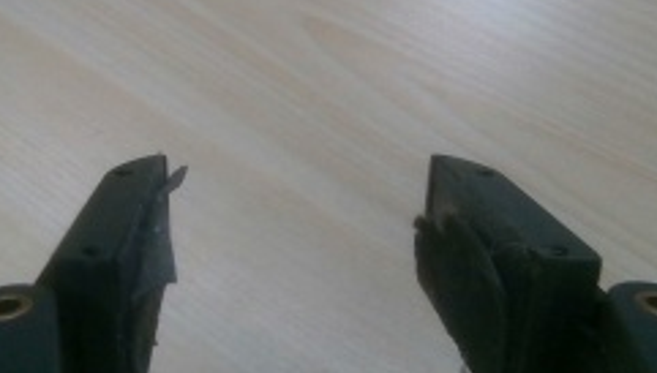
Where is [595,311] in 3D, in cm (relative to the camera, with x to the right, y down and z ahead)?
(3.1, 1.5, 7.6)

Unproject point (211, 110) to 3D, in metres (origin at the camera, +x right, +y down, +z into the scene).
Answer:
(-0.038, -0.025, 0.189)

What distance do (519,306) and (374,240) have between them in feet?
0.323

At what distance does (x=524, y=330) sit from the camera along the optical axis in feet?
0.252

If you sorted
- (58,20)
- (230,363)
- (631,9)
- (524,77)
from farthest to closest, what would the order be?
(631,9)
(524,77)
(58,20)
(230,363)

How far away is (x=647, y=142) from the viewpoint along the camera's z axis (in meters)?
0.212

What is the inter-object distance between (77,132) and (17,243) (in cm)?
4.0

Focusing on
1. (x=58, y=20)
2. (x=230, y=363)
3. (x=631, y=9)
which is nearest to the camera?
(x=230, y=363)

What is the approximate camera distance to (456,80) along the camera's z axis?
0.213 meters

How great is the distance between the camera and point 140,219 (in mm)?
79

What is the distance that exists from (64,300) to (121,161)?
0.115m

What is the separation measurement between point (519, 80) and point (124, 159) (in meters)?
0.139

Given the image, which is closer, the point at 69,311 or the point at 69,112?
the point at 69,311

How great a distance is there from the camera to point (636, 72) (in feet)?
0.753

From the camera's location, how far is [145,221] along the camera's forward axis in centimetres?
8.2

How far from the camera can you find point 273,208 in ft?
0.573

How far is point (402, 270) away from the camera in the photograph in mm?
172

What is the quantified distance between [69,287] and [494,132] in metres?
0.164

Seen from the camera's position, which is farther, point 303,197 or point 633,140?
point 633,140

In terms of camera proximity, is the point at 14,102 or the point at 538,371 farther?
the point at 14,102

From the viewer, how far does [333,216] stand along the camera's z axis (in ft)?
0.580

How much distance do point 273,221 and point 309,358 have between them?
0.040 m

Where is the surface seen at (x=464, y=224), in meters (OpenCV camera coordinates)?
(0.019, 0.005, 0.089)
